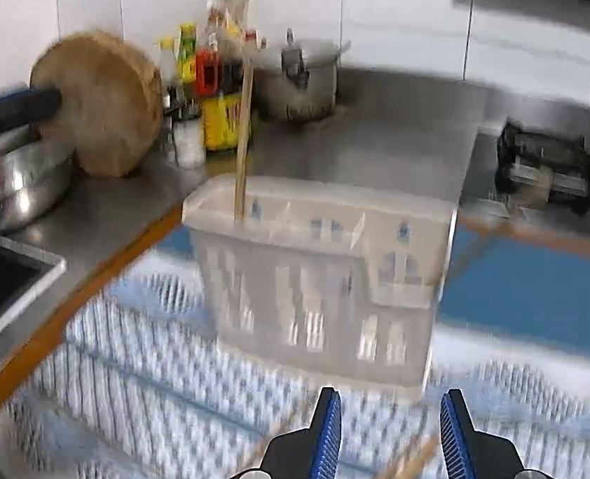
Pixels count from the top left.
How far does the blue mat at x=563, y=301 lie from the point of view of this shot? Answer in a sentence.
In camera coordinates, the blue mat at x=563, y=301 has a depth of 15.3 in.
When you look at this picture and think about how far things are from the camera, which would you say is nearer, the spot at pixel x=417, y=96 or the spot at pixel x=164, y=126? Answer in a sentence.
Measured from the camera, the closer of the spot at pixel x=417, y=96 and the spot at pixel x=164, y=126 is the spot at pixel x=164, y=126.
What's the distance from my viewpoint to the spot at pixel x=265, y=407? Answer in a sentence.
Along the camera's viewing axis, the spot at pixel x=265, y=407 is 13.0 in out.
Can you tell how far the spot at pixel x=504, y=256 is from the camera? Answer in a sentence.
The z-distance from the camera to the spot at pixel x=504, y=256 is 18.0 in.
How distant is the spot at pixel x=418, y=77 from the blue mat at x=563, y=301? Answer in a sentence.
Going straight from the blue mat at x=563, y=301 to the spot at pixel x=418, y=77 covers 30.7 in.
